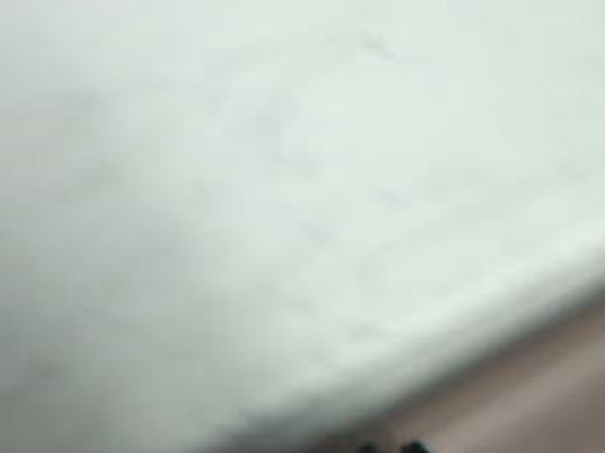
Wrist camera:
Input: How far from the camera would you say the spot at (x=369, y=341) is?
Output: 12.9 centimetres.
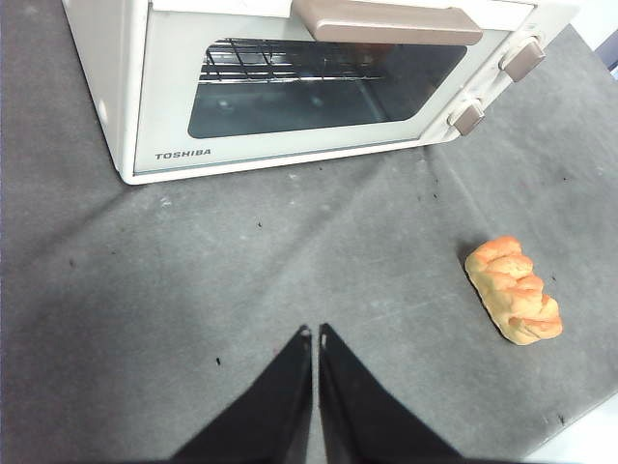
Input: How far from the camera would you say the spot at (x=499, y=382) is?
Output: 40.7 centimetres.
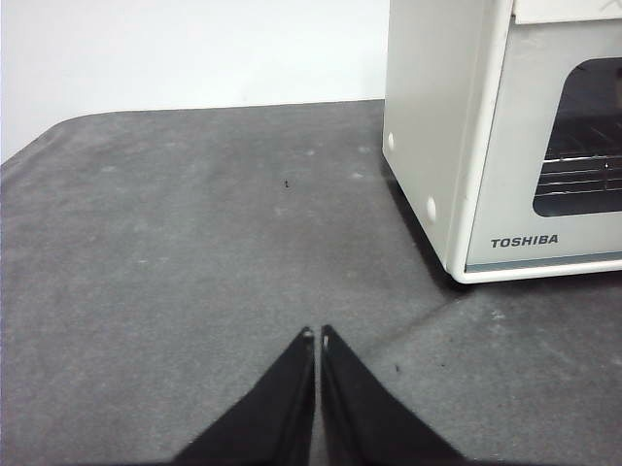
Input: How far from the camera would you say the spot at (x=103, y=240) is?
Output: 38.6 centimetres.
